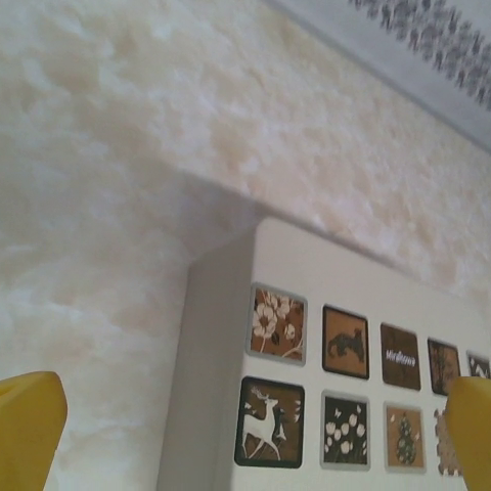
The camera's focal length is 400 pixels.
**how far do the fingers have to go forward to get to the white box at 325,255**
Around 0.156 meters

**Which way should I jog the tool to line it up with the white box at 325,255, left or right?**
Right

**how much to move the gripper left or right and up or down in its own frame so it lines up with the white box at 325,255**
Right by 0.044 meters, down by 0.042 meters

